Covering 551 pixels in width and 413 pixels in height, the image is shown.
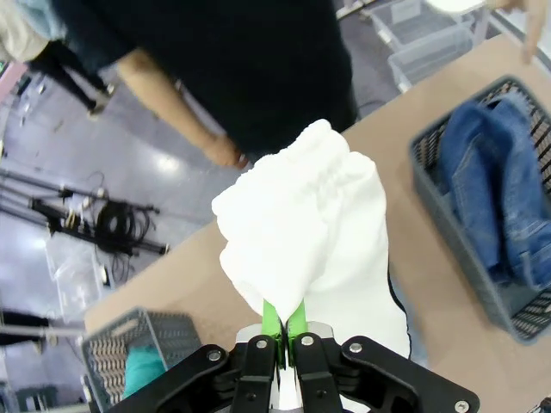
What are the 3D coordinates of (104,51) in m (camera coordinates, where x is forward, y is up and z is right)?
(0.410, 0.255, -0.276)

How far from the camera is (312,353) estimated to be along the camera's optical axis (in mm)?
94

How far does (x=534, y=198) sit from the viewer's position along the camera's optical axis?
265 mm

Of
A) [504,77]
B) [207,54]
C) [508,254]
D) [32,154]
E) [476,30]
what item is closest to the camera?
[508,254]

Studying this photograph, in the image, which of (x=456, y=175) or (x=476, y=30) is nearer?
(x=456, y=175)

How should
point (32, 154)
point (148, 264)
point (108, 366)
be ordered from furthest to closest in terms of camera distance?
point (32, 154) → point (148, 264) → point (108, 366)

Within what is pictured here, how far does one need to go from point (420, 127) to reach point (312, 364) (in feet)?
1.633

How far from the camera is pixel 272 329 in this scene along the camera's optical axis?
0.374 feet

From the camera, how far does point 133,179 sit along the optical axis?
6.575 feet

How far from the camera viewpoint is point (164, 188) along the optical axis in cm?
187.4

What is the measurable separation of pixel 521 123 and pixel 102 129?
278.1 centimetres

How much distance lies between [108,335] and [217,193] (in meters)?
1.250

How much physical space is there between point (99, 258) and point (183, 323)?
175.4 centimetres

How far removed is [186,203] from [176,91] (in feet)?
4.206

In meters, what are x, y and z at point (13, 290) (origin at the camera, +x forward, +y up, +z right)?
(2.535, -0.938, -2.953)

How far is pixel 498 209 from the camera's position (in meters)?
0.299

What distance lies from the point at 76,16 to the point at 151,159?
68.35 inches

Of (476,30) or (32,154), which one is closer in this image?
(476,30)

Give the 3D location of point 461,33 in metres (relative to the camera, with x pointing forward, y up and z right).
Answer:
(1.281, 0.948, 1.019)

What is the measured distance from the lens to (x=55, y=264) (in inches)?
77.83

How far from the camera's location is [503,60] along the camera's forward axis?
0.442 meters

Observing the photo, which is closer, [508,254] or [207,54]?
[508,254]

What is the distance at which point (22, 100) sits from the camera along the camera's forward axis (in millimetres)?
3690
